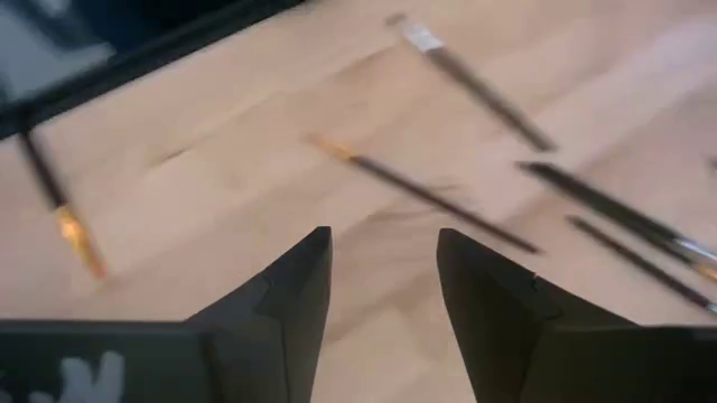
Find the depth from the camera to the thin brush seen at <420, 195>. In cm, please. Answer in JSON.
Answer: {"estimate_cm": 23.0}
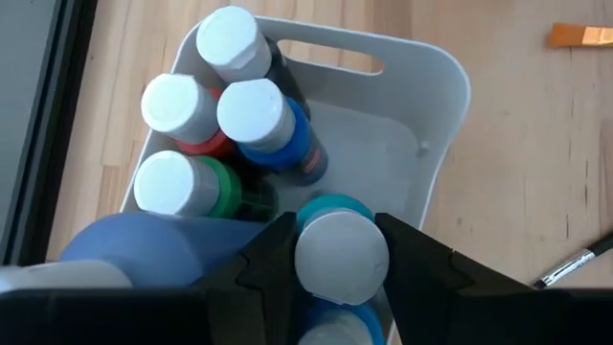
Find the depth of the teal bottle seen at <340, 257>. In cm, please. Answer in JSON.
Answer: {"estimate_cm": 8.5}
